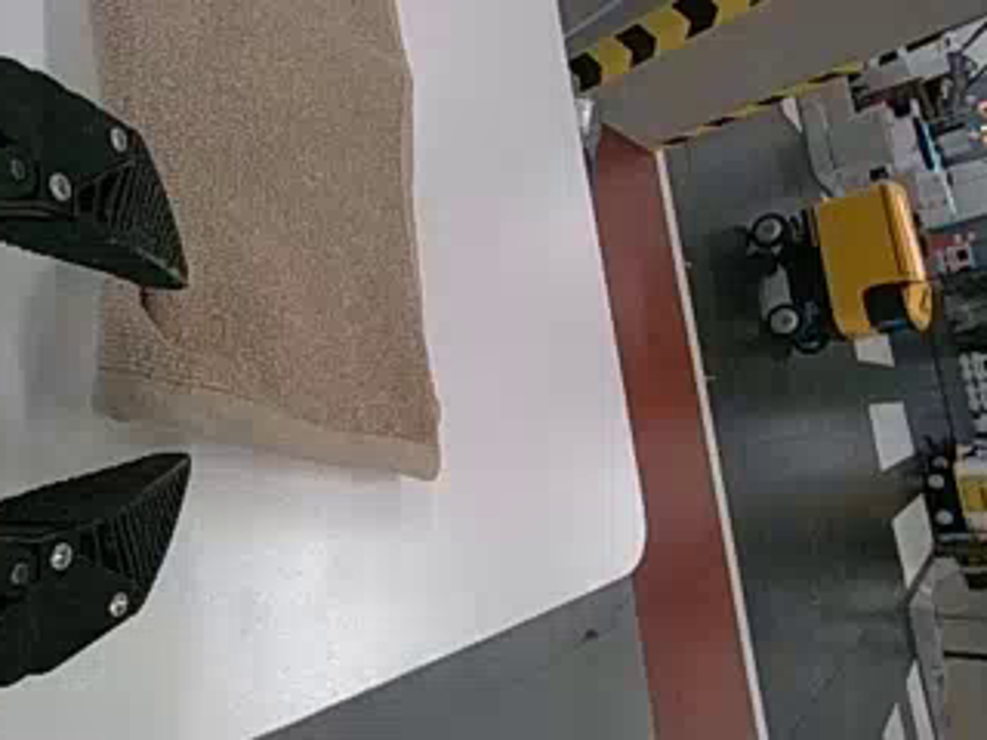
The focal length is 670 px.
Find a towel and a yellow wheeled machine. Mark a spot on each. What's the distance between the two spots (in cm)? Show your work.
Towel: pixel (269, 359), depth ≈ 27.0 cm
Yellow wheeled machine: pixel (846, 288), depth ≈ 342.2 cm
Offset across the image ≈ 227.7 cm
Depth offset = 342.2 - 27.0 = 315.2 cm
Straight-line distance = √(offset across the image² + depth offset²) = √(227.7² + 315.2²) = 388.8 cm
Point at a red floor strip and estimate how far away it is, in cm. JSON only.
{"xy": [683, 581], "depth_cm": 241.2}
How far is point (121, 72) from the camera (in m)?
0.249
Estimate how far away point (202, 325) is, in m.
0.251
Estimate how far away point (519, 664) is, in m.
1.614
